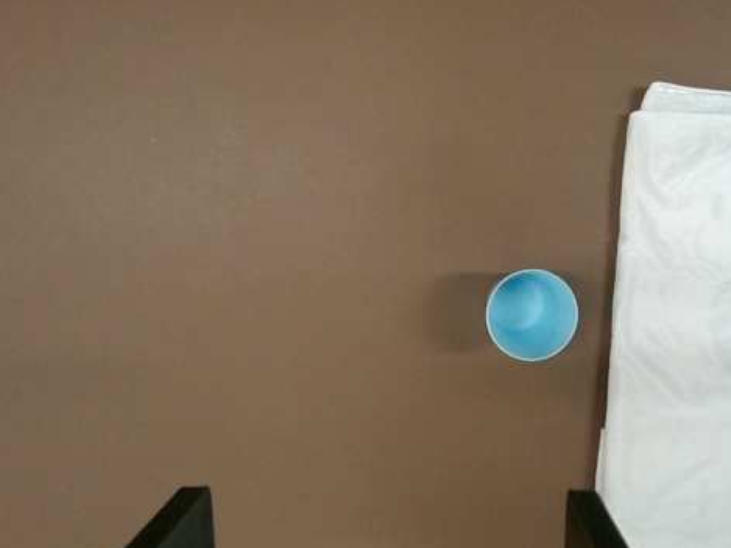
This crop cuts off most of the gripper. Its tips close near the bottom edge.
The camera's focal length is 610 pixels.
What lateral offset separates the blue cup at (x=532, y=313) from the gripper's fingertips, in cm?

Right 10.7 cm

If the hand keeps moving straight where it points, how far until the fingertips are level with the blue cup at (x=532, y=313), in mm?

Approx. 400 mm

